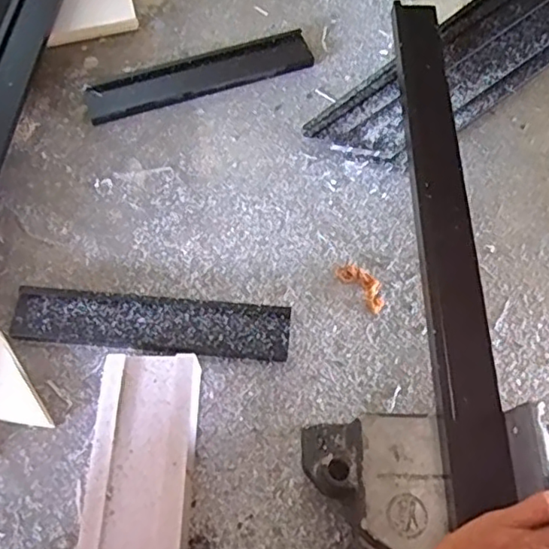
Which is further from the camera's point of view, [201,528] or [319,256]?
[319,256]

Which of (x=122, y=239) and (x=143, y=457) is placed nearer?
(x=143, y=457)

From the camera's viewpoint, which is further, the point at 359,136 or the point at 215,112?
the point at 215,112

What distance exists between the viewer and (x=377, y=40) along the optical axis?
70.5 cm

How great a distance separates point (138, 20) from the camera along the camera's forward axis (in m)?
0.694

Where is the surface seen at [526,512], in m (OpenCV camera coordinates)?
(0.148, 0.139, 0.370)

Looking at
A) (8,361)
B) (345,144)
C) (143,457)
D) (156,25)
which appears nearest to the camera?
(143,457)

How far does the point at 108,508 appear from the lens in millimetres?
466

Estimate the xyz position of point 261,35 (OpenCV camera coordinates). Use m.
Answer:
(-0.016, -0.282, 0.696)

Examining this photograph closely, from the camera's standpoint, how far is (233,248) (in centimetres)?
59.7

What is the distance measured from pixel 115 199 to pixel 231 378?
8.56 inches

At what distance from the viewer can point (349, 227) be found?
0.607m

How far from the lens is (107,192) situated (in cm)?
61.5

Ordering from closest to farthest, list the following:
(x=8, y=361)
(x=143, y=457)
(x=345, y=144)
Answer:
1. (x=143, y=457)
2. (x=8, y=361)
3. (x=345, y=144)

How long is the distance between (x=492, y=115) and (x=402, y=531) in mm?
444

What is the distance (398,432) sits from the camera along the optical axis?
453 millimetres

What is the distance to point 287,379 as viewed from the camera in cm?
54.6

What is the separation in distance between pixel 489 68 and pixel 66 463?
0.549 m

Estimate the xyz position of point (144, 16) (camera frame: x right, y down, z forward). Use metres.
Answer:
(-0.156, -0.309, 0.705)

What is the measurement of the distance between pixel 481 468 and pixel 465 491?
20mm

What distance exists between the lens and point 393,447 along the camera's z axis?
44.9 cm

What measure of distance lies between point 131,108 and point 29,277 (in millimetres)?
211

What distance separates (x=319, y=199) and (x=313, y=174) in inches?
1.22
